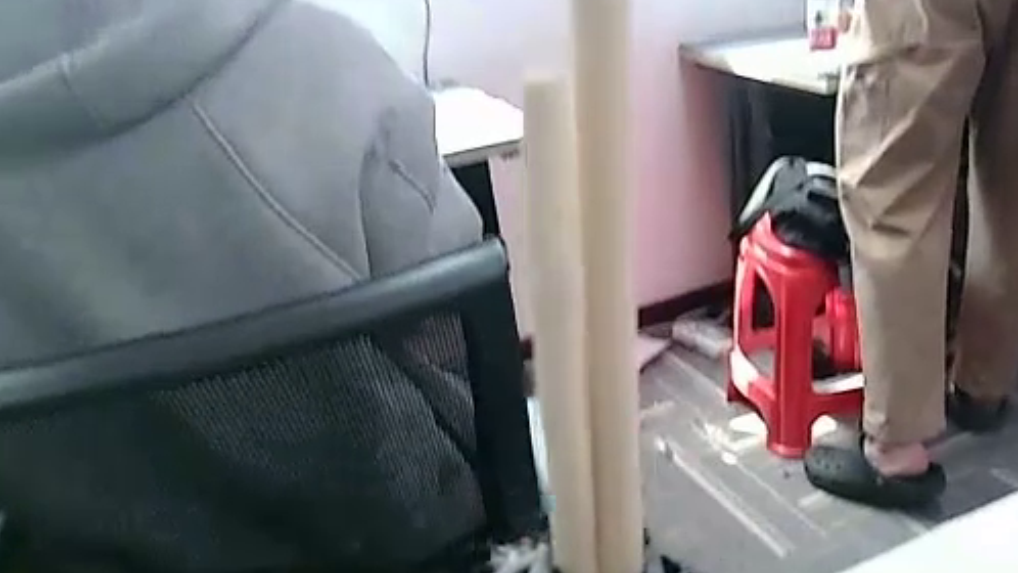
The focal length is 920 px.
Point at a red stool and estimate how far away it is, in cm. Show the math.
Pixel: (814, 305)
Edge pixels: (795, 248), (795, 457)
Size in pixels = 457 − 248 = 209 px
Real size ≈ 41.9 cm
Distance from the camera = focal length × real size ÷ size in pixels = 920 × 41.9 ÷ 209 = 184.4 cm
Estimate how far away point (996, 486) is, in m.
1.734
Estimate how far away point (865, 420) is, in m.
1.650
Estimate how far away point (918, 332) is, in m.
1.509
